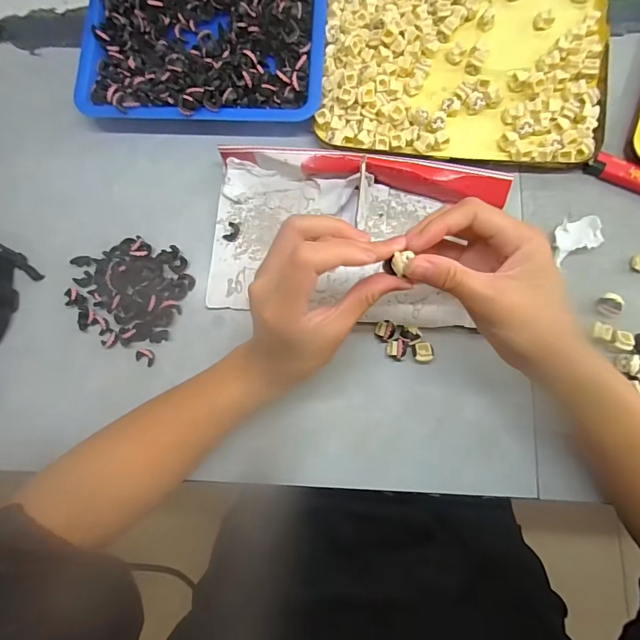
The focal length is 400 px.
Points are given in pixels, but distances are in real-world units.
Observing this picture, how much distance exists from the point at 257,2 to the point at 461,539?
0.509 metres

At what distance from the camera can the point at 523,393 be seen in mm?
314

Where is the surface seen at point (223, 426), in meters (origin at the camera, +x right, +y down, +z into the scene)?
(-0.071, 0.076, 0.293)

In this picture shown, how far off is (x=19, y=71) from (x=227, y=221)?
26.2 centimetres

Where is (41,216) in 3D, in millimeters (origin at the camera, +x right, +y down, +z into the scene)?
(-250, -94, 347)

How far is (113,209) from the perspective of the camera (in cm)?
35.0

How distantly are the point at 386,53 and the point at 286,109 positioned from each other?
0.338ft

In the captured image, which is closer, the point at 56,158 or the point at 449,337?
the point at 449,337

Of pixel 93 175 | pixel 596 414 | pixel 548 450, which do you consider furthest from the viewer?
pixel 93 175

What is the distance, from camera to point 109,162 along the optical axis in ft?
1.169

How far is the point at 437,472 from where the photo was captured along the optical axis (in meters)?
0.325

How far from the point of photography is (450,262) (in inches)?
9.03

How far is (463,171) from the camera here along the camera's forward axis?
313 mm

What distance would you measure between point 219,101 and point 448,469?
0.354 m

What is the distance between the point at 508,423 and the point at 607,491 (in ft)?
0.236

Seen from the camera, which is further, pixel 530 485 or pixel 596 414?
pixel 530 485

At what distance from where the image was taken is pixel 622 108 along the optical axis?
0.334 metres

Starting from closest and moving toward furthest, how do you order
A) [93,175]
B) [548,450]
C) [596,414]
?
[596,414] → [548,450] → [93,175]

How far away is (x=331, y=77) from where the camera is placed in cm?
33.6

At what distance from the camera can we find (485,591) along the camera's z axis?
315 millimetres

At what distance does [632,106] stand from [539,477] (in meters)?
0.313

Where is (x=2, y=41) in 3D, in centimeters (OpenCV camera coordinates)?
(-31.8, -28.0, 37.7)
